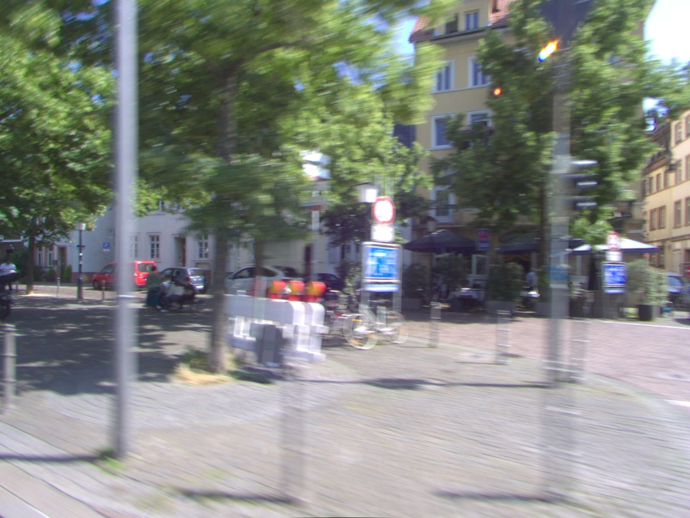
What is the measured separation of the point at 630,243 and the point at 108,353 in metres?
19.8

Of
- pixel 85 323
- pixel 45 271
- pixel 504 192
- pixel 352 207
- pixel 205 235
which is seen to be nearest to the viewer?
pixel 205 235

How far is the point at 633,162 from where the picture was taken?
42.1ft

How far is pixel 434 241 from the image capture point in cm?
1756

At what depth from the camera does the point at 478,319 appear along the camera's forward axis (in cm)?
1346

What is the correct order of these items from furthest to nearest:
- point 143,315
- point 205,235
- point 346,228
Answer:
point 346,228, point 143,315, point 205,235

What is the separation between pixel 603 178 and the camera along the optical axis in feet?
41.4

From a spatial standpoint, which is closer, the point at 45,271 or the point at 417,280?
the point at 417,280

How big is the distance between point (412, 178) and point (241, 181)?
53.9ft

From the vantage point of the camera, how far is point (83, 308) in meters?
14.3

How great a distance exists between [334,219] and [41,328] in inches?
441

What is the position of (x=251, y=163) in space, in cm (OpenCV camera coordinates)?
(-146, -143, 662)

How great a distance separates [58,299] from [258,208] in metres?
16.0

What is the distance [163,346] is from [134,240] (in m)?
5.23

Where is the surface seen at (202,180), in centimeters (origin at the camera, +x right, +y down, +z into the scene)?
(-186, -99, 551)

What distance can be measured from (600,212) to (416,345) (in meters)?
9.23

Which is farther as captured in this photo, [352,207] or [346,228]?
[346,228]

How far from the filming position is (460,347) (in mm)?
9041

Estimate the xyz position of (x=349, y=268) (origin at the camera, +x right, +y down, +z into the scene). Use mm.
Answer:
(195, 409, 19039)

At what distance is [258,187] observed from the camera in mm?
5263

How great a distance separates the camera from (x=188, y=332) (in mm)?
9616

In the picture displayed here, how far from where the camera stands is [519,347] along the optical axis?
9.04m

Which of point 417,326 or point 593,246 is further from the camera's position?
point 593,246
